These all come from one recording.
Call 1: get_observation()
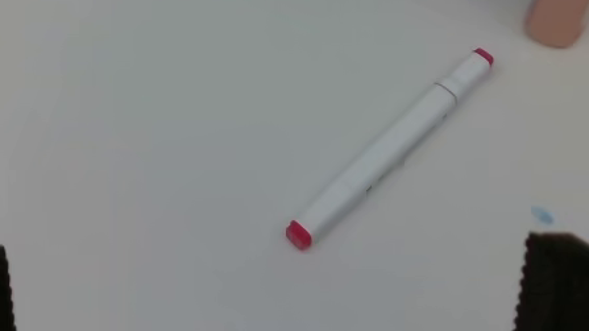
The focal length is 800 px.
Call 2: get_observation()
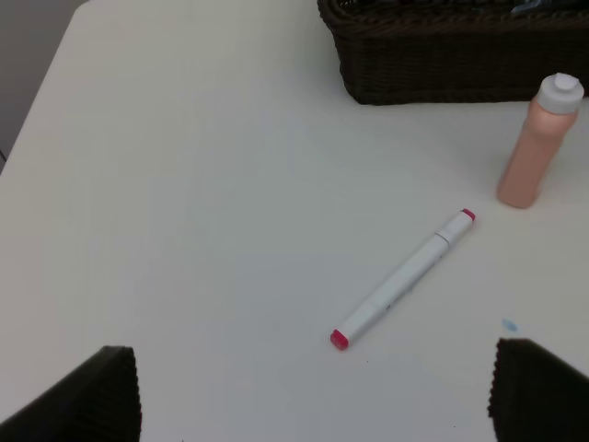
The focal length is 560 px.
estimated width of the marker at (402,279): 0.015 meters
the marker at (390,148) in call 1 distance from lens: 0.384 meters
